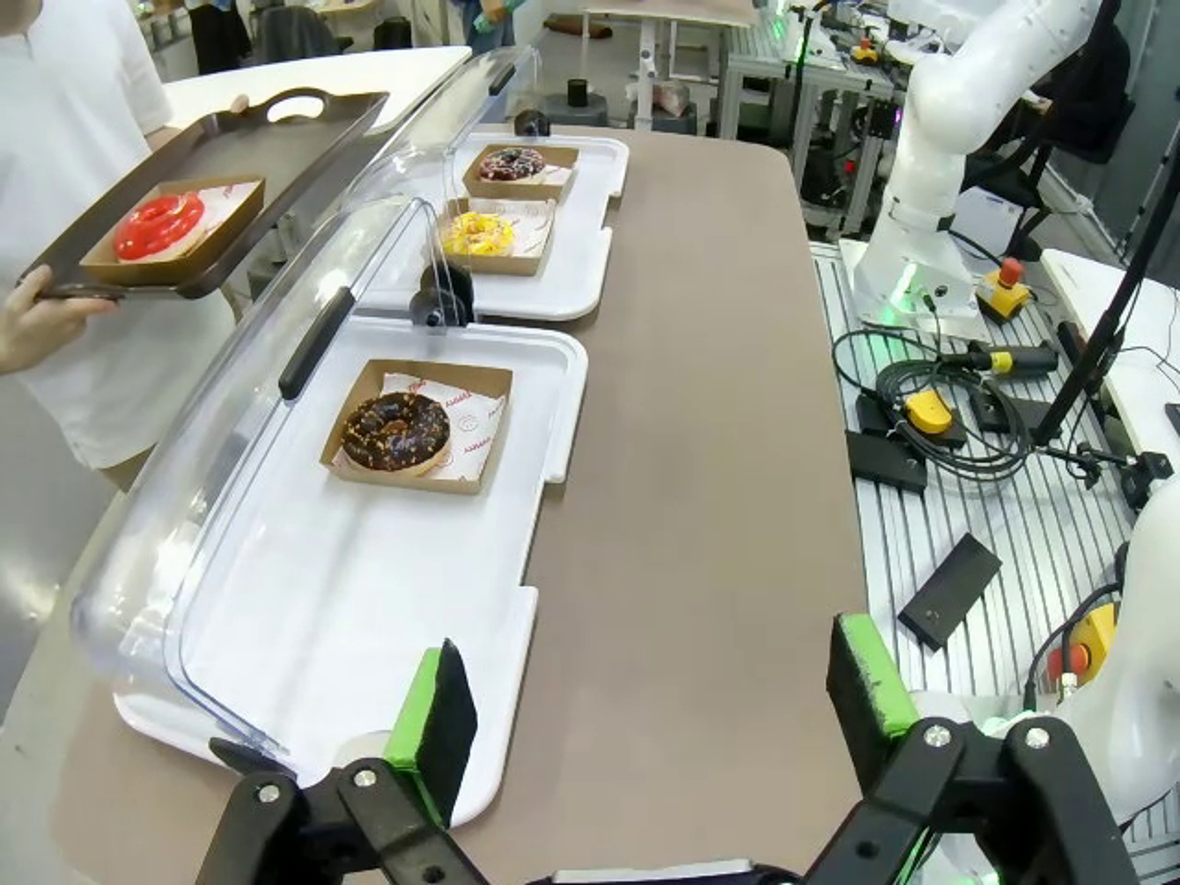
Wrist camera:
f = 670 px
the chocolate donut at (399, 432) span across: 91mm
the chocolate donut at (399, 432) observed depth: 550mm
